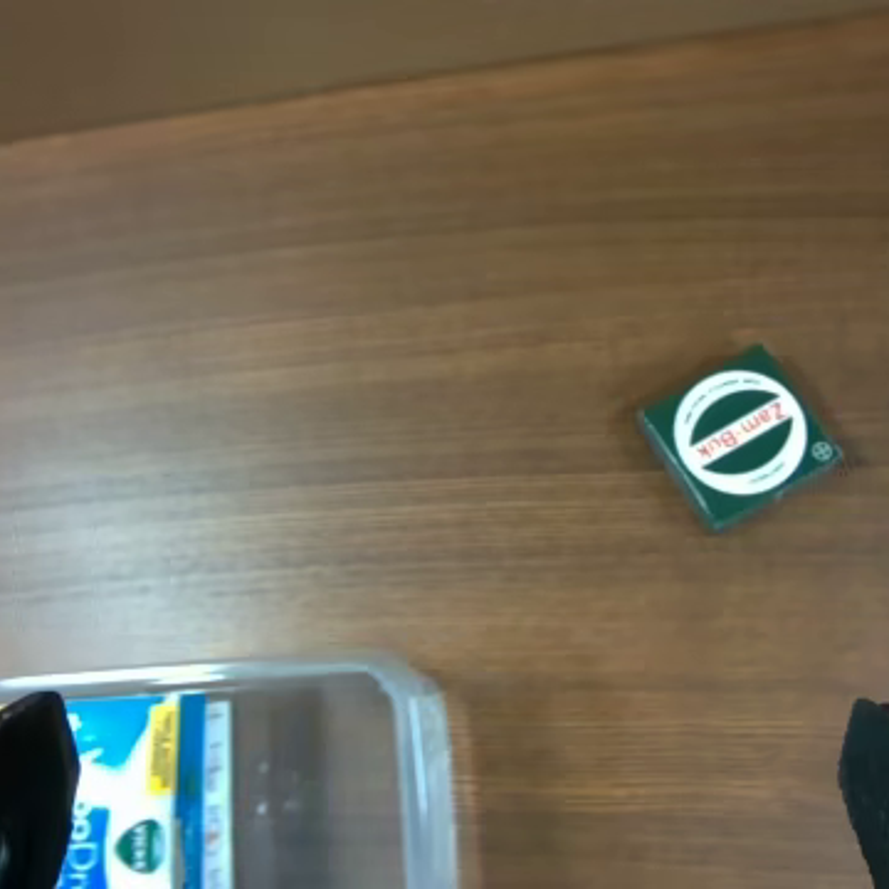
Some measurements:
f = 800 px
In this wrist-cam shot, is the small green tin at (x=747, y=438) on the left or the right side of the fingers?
right

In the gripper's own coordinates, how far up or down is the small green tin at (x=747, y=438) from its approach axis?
down: 7.5 cm

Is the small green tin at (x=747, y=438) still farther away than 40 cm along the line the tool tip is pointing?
no

